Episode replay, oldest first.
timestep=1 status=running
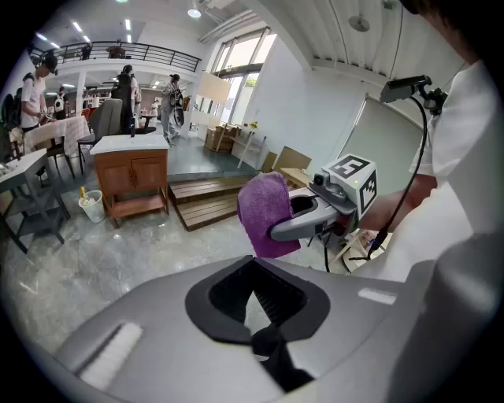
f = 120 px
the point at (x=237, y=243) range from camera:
1.36 metres.
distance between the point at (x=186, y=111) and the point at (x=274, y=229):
4.21 metres.
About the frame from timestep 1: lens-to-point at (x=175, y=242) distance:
1.07 metres.
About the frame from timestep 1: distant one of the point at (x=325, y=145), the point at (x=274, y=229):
The point at (x=325, y=145).
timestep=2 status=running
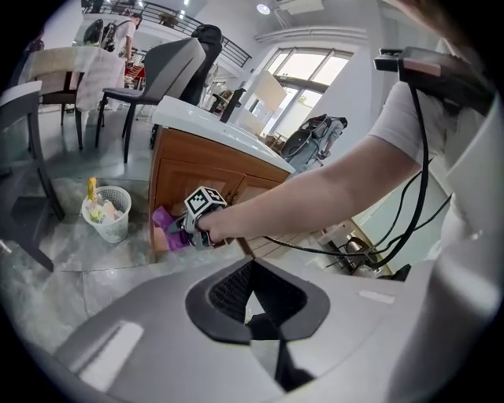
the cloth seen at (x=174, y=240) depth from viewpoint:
0.31 metres.
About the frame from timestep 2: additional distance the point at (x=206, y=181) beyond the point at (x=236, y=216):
0.13 metres.
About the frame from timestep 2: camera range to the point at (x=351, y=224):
1.46 metres.
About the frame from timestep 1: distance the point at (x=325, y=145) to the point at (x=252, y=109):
2.05 metres.
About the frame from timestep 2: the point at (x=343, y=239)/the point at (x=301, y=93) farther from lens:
The point at (x=301, y=93).
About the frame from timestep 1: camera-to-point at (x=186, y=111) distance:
2.77 metres.
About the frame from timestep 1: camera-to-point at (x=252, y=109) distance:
2.64 metres.
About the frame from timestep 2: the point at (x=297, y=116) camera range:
2.92 metres.
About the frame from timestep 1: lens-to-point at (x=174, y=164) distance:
1.60 metres.
